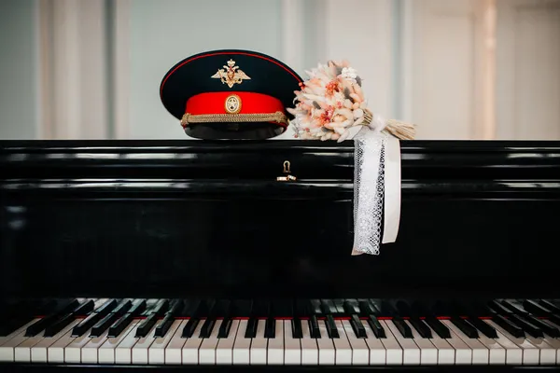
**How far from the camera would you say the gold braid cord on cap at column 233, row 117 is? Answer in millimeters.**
approximately 746 millimeters

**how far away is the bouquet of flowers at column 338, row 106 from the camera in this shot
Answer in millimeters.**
approximately 710 millimeters

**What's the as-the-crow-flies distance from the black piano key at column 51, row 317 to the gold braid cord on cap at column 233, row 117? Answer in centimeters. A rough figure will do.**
approximately 45 centimeters

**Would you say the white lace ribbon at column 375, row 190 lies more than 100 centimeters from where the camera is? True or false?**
false

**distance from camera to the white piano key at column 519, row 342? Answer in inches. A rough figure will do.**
approximately 27 inches

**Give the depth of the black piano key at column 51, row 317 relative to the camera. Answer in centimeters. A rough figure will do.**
approximately 72 centimeters

